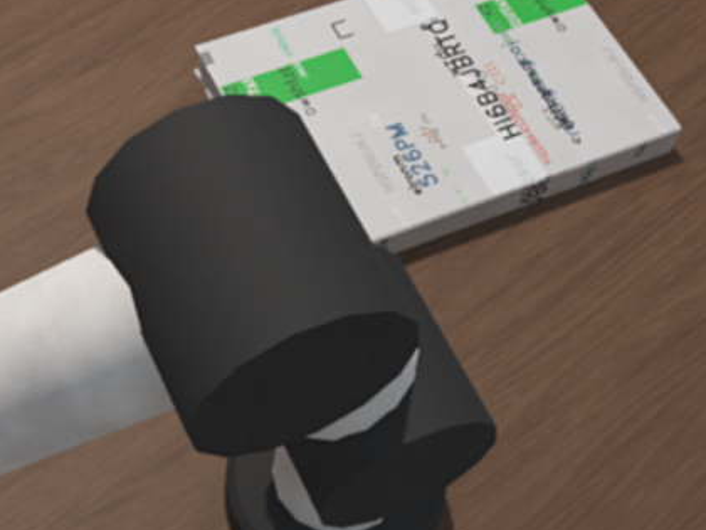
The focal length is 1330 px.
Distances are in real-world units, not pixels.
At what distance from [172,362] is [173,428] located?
0.933ft

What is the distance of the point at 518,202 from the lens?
781 mm

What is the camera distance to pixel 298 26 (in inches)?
31.98

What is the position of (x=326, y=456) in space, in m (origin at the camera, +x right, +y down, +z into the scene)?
(-0.010, 0.076, 0.525)

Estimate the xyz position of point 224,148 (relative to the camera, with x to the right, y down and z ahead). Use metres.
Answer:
(-0.041, -0.037, 0.420)

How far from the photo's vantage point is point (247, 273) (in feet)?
1.30

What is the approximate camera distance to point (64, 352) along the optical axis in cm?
44.0

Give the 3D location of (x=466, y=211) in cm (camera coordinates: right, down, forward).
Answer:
(6.4, -3.0, 75.8)

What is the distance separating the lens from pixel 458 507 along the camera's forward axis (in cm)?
68.1

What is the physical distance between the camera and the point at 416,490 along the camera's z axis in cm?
56.8

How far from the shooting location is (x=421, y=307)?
22.18 inches

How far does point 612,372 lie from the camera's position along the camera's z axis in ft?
2.41

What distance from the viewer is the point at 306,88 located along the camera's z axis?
787 millimetres
